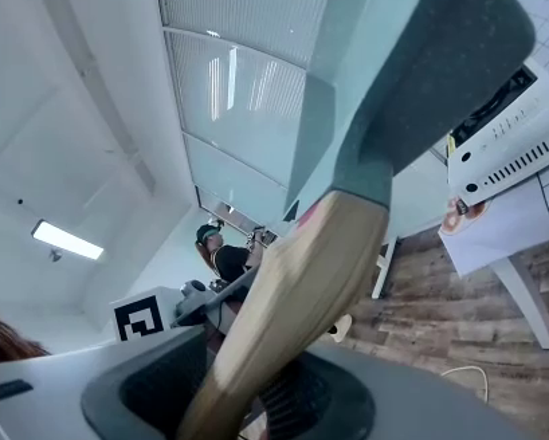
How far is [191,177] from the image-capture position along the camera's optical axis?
9.064ft

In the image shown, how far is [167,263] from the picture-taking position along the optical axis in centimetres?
323.9

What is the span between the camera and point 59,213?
5.626 feet

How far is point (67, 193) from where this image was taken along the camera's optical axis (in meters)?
1.740

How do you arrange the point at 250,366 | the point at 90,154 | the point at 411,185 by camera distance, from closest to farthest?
the point at 250,366, the point at 411,185, the point at 90,154

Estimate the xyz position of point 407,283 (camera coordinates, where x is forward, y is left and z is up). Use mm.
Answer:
(1355, -982, -443)

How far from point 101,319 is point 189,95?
3.855 meters

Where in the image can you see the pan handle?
(278, 285)

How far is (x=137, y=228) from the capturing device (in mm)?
3250

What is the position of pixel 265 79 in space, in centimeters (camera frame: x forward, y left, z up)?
(115.6, 3.2, 88.0)

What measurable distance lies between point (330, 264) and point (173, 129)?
2359 mm

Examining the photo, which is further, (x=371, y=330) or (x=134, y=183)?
(x=134, y=183)

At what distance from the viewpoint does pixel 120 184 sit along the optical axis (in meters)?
2.585

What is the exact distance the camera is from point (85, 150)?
1.746m

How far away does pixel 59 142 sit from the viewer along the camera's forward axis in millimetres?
1379

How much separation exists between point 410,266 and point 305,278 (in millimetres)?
1753

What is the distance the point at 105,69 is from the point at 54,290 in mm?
3122

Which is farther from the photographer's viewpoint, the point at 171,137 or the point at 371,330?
the point at 171,137
